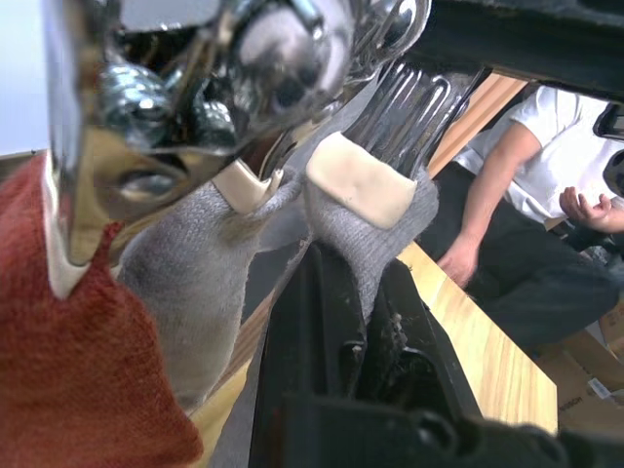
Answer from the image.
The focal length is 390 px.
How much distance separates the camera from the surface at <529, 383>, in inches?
16.3

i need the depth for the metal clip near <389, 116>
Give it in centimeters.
7.8

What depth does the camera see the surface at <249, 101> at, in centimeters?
6.6

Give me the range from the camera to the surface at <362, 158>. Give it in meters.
0.074

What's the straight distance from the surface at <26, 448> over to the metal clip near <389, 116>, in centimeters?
10.5

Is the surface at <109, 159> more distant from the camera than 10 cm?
nope

